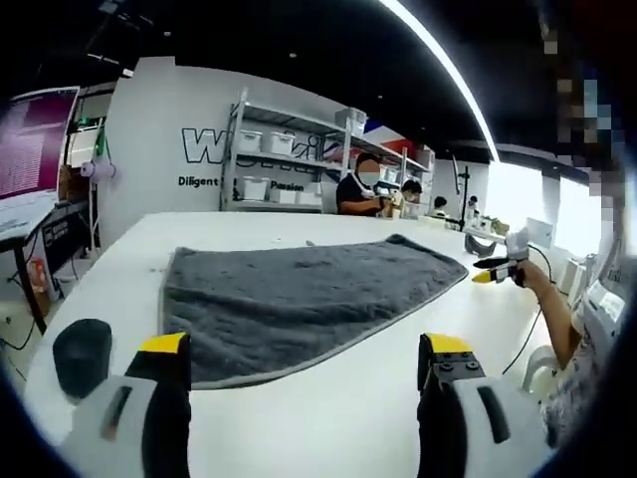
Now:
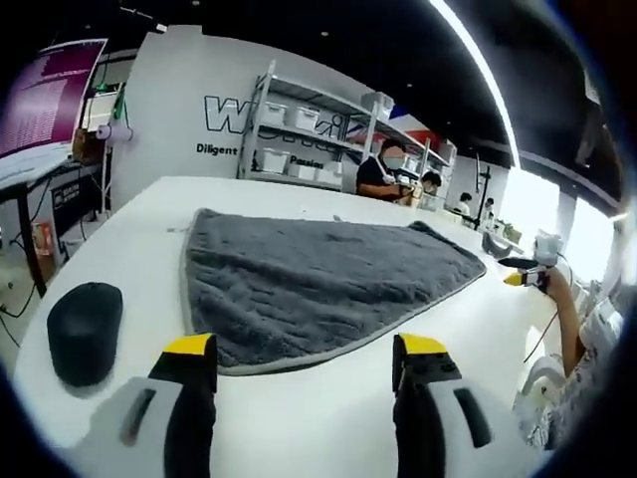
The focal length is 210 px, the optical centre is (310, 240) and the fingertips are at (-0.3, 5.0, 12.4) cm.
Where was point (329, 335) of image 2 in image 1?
[282, 356]
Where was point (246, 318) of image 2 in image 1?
[209, 344]
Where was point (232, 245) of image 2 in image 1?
[204, 281]
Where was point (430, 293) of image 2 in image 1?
[395, 308]
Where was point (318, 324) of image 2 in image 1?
[272, 347]
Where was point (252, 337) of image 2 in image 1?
[214, 359]
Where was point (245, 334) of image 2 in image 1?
[208, 358]
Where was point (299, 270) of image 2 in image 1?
[261, 300]
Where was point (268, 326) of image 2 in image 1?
[226, 351]
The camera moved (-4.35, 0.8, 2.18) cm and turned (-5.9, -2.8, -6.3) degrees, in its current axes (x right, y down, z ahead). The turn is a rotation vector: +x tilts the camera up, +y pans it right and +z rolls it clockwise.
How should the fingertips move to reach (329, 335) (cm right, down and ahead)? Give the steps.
Same point in image 1: (282, 356)
Lens distortion: too large to triangulate
Depth: about 15.7 cm
Right of the camera: about 1.6 cm
Down from the camera: about 7.6 cm
Offset = (right, down, depth) - fingertips = (1.6, 7.6, 15.7) - (-0.3, 5.0, 12.4) = (1.9, 2.6, 3.3) cm
Between the fingers? no
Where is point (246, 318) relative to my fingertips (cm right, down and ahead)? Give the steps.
Same point in image 1: (209, 344)
Lens distortion: too large to triangulate
Depth: about 14.7 cm
Right of the camera: about -4.9 cm
Down from the camera: about 5.9 cm
Offset = (right, down, depth) - fingertips = (-4.9, 5.9, 14.7) - (-0.3, 5.0, 12.4) = (-4.6, 0.9, 2.3) cm
Between the fingers? no
